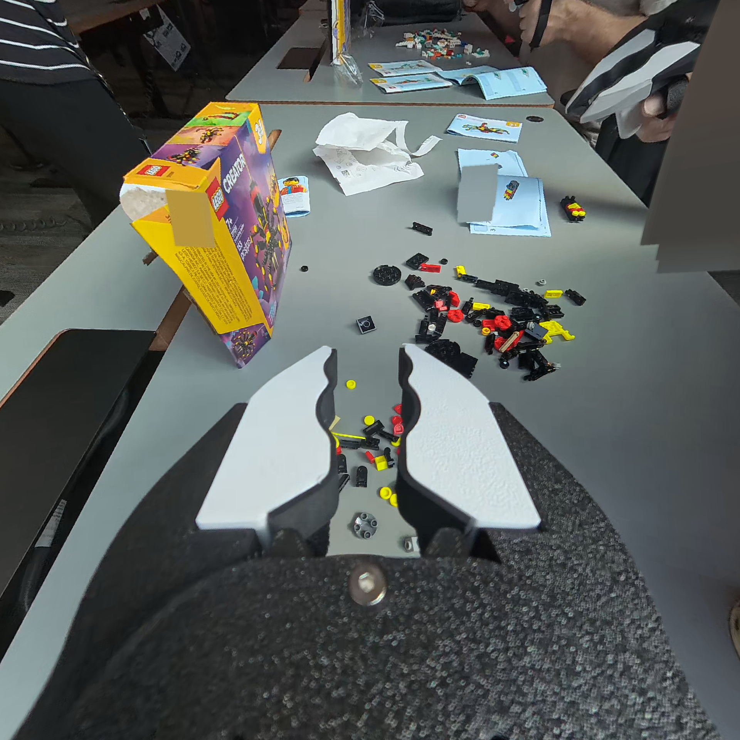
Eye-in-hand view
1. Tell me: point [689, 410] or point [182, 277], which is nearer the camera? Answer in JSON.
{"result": "point [182, 277]"}
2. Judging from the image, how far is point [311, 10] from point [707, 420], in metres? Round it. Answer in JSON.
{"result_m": 2.0}
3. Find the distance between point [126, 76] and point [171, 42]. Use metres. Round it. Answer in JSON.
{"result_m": 0.6}
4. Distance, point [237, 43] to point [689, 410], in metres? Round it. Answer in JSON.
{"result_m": 5.7}
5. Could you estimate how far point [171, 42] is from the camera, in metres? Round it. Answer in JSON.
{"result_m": 3.1}
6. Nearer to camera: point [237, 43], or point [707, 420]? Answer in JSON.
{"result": "point [707, 420]"}
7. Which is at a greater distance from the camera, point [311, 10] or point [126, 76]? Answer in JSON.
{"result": "point [126, 76]"}
